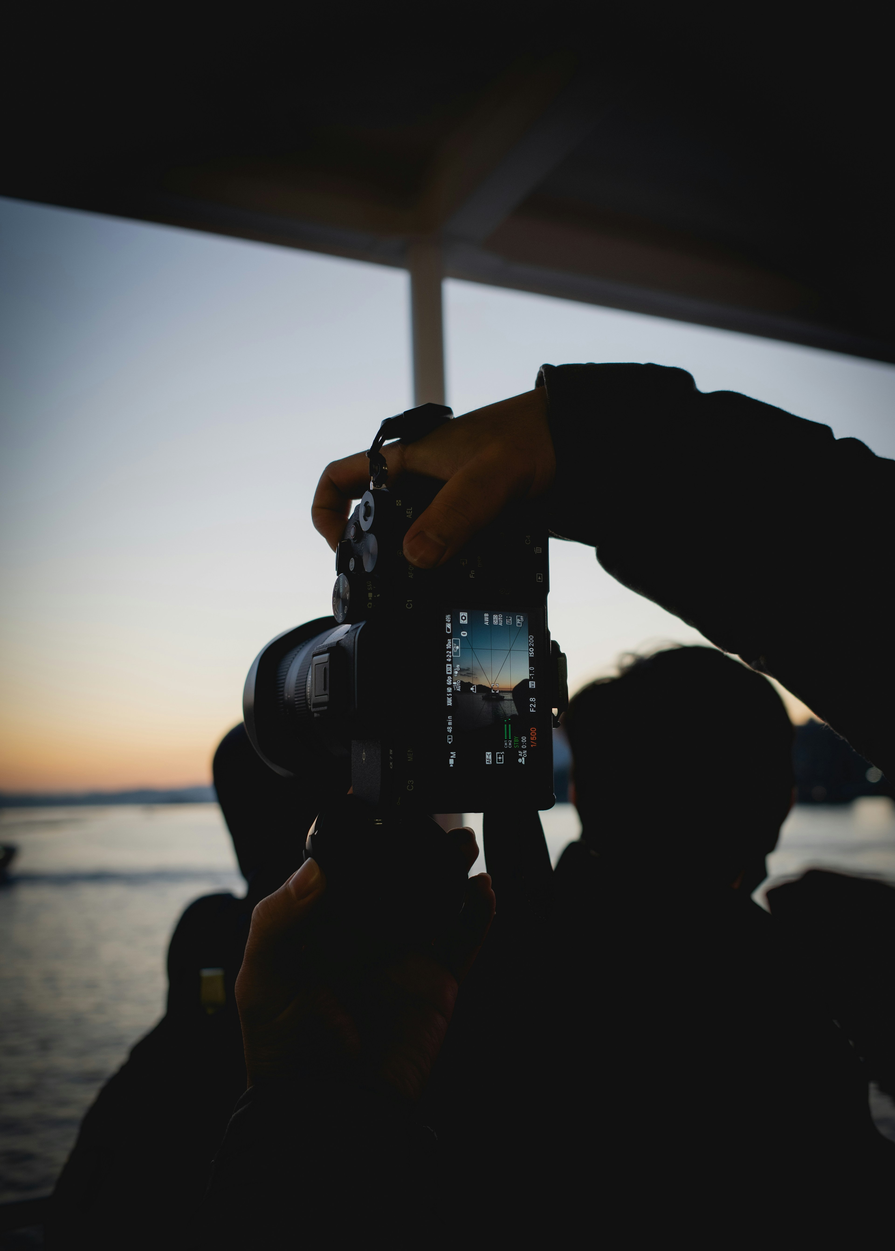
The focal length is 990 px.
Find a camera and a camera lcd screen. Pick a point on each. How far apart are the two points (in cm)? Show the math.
Camera: at (423, 659), depth ~ 37.6 cm
Camera lcd screen: at (490, 689), depth ~ 38.5 cm
Difference across the image ~ 2.8 cm
Depth difference = 38.5 - 37.6 = 0.9 cm
Total distance = sqrt(difference across the image**2 + depth difference**2) = sqrt(2.8**2 + 0.9**2) = 2.9 cm
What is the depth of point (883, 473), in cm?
31.1
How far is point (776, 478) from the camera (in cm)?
31.4
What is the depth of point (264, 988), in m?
0.332
